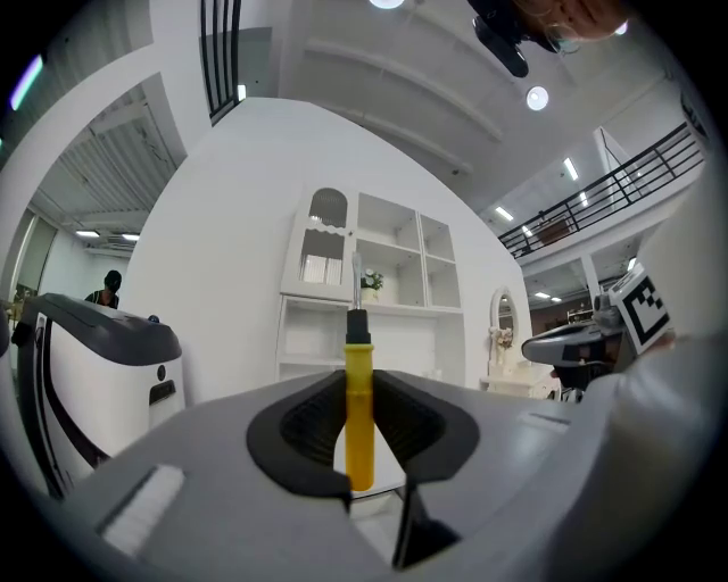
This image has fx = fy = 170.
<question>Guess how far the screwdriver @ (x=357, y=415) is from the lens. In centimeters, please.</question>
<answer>The screwdriver @ (x=357, y=415) sits about 9.8 cm away.</answer>
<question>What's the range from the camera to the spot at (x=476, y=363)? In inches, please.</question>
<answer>46.9 in.</answer>
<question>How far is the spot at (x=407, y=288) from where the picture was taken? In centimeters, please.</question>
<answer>100.9 cm from the camera.</answer>
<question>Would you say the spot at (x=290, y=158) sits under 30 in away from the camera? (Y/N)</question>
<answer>N</answer>
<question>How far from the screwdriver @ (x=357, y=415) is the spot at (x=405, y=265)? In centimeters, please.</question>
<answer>I get 102.9 cm.</answer>
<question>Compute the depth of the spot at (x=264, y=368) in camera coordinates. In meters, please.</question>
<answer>Its depth is about 0.734 m.</answer>
